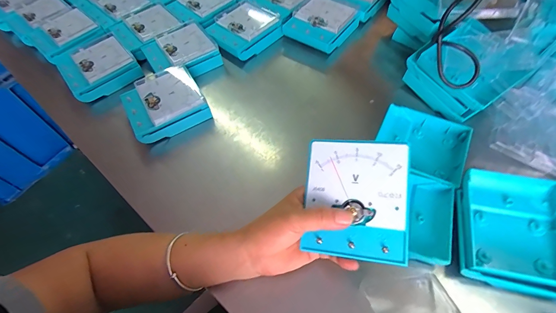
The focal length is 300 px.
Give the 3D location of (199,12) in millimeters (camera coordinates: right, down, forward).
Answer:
(-150, -277, 570)

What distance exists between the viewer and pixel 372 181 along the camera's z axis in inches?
11.14

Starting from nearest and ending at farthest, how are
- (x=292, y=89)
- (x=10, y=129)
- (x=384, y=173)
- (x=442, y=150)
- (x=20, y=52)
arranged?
1. (x=384, y=173)
2. (x=442, y=150)
3. (x=292, y=89)
4. (x=20, y=52)
5. (x=10, y=129)

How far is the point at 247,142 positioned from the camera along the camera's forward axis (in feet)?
1.454

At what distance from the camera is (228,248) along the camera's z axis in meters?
0.298

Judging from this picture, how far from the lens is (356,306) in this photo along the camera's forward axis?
33.0 centimetres

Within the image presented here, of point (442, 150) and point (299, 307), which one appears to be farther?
point (442, 150)

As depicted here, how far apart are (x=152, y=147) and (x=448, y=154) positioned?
0.433 meters

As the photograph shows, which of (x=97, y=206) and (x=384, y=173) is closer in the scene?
(x=384, y=173)

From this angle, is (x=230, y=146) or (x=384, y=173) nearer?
(x=384, y=173)

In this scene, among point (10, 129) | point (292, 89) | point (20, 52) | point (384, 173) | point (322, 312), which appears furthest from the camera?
point (10, 129)

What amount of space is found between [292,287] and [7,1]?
83.1 centimetres

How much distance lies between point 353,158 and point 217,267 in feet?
0.574

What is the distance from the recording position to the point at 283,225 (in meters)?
0.279

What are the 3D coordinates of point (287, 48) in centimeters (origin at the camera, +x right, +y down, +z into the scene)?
(1.9, -21.0, 57.3)

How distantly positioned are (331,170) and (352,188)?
0.088ft

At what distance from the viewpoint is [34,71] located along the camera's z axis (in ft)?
2.188

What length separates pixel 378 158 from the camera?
285 millimetres

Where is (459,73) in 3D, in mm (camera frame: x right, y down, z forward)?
(251, -115, 409)

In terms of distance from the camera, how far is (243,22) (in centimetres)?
54.4

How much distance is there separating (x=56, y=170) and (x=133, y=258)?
48.96 inches

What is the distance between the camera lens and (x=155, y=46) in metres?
0.528

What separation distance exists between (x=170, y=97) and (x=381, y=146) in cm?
32.7
